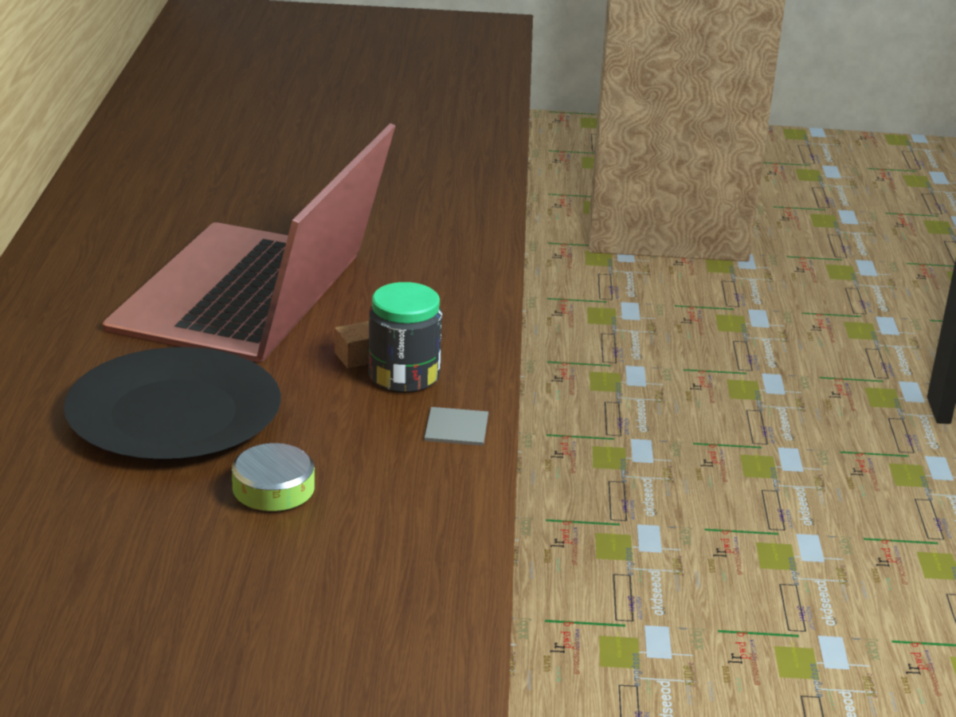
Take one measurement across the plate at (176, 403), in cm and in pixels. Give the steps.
True size ≈ 23.8 cm
Edges: (64, 403), (280, 403)
Size in pixels = 280 - 64 = 216 px
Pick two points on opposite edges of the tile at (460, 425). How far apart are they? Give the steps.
True size ≈ 6.4 cm
Edges: (428, 423), (485, 428)
Size in pixels = √((485 - 428)² + (428 - 423)²) = 57 px
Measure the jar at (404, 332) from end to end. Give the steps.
True size ≈ 12.7 cm
Edges: (404, 392), (405, 282)
Size in pixels = √((405 - 404)² + (392 - 282)²) = 110 px
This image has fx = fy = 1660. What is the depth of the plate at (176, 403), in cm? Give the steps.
Distance from the camera = focal length · true size / size in pixels = 1660 · 23.8 / 216 = 182.9 cm
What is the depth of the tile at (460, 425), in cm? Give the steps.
Distance from the camera = focal length · true size / size in pixels = 1660 · 6.4 / 57 = 186.4 cm
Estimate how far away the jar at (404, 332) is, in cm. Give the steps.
Distance from the camera = focal length · true size / size in pixels = 1660 · 12.7 / 110 = 191.7 cm
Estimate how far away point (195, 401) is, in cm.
188.4
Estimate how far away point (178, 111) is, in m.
2.652
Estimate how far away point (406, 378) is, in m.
1.912
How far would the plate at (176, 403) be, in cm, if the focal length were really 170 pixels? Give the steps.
Distance from the camera = focal length · true size / size in pixels = 170 · 23.8 / 216 = 18.7 cm
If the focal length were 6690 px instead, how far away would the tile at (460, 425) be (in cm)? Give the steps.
Distance from the camera = focal length · true size / size in pixels = 6690 · 6.4 / 57 = 751.2 cm
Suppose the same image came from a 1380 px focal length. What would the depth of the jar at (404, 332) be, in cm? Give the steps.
Distance from the camera = focal length · true size / size in pixels = 1380 · 12.7 / 110 = 159.3 cm
